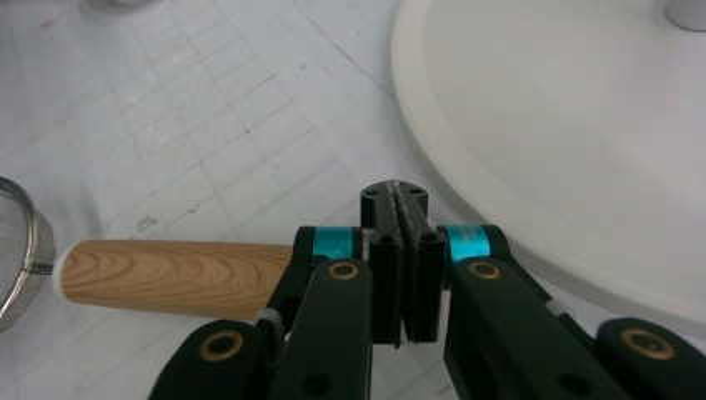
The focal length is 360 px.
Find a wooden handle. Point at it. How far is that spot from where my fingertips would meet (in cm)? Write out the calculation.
Where the fingertips would meet: at (381, 220), depth ≈ 11.2 cm
Wooden handle: at (212, 279), depth ≈ 10.8 cm
Ahead = object depth - fingertip depth = 10.8 - 11.2 = -0.4 cm
Right of the fingertips ≈ -5.1 cm
Down from the fingertips ≈ 1.7 cm
Total distance = √(ahead² + right² + down²) = √((-0.4)² + (-5.1)² + 1.7²) = 5.4 cm
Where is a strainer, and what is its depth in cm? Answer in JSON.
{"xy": [27, 252], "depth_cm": 12.6}
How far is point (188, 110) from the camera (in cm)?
17.1
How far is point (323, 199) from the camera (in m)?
0.135
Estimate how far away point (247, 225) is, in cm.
13.7
